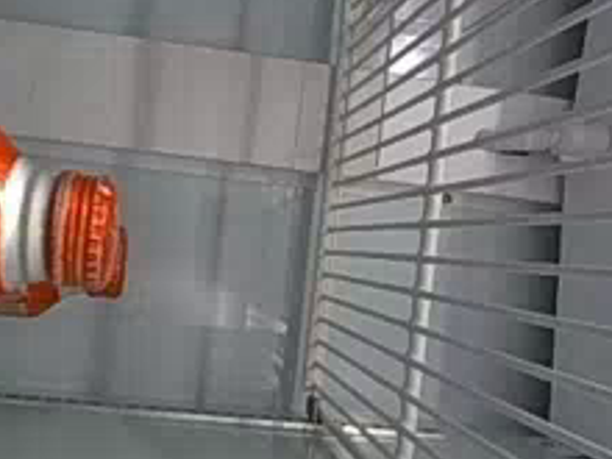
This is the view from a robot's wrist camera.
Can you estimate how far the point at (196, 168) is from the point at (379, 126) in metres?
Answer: Roughly 0.147m.
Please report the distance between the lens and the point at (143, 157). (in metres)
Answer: Roughly 0.449m.
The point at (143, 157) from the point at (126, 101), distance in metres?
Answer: Roughly 0.043m.
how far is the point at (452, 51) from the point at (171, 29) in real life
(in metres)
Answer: Roughly 0.241m.
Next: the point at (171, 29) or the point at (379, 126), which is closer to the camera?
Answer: The point at (379, 126).
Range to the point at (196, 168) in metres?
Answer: Roughly 0.461m.
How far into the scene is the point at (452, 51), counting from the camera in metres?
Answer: Roughly 0.306m.
